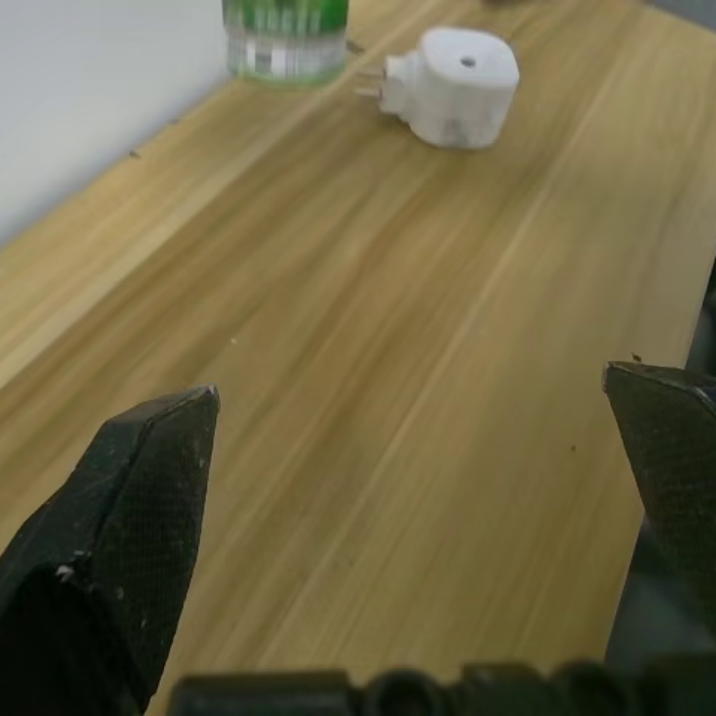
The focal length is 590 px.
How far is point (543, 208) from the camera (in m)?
0.346
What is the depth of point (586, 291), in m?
0.316
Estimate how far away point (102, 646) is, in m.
0.064
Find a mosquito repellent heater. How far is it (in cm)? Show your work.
Pixel: (454, 87)
Edges: (385, 59), (508, 108)
Apparent span = sqrt((508 - 385)**2 + (108 - 59)**2) = 132 px
Real span ~ 7.9 cm
Distance = focal length * real span / apparent span = 590 * 7.9 / 132 = 35.3 cm
